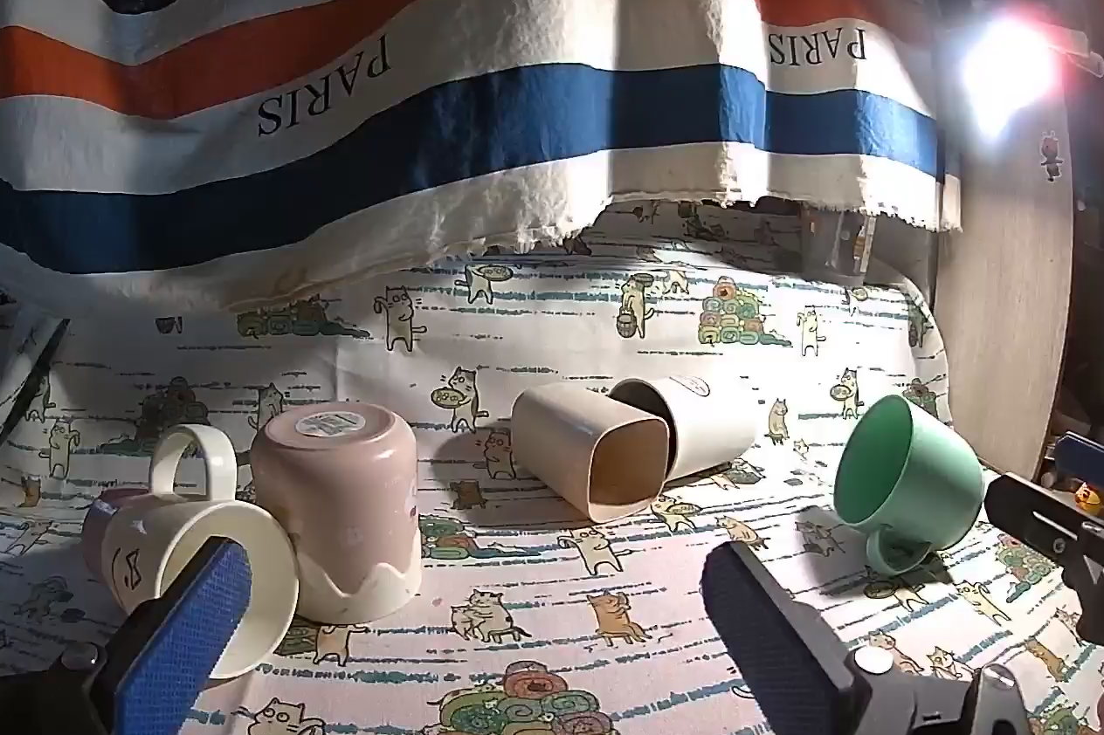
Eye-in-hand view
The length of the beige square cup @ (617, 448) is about 11.9 centimeters.
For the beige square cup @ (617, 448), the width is 7.5 centimeters.
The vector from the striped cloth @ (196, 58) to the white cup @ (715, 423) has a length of 49.9 centimeters.
